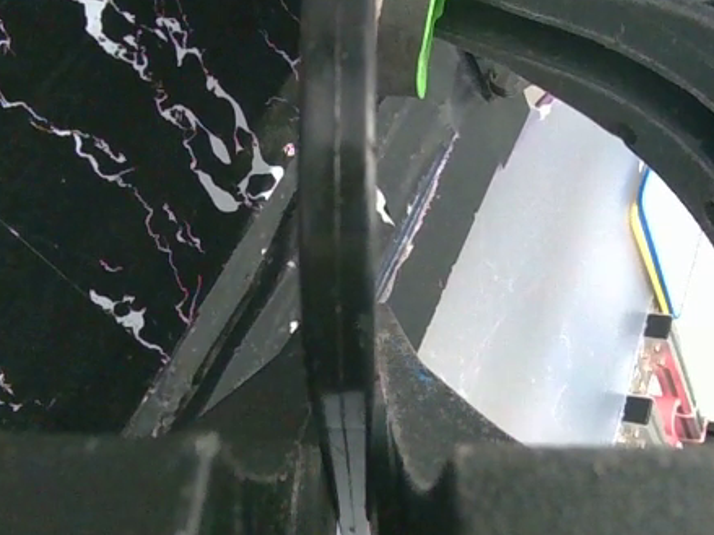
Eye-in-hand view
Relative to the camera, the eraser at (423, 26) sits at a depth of 17.8 centimetres.
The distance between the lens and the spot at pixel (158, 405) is 28.3 centimetres.
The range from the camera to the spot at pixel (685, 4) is 14.3 centimetres.
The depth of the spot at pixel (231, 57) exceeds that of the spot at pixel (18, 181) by 6.7 centimetres.
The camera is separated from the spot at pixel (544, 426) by 58.2 centimetres.
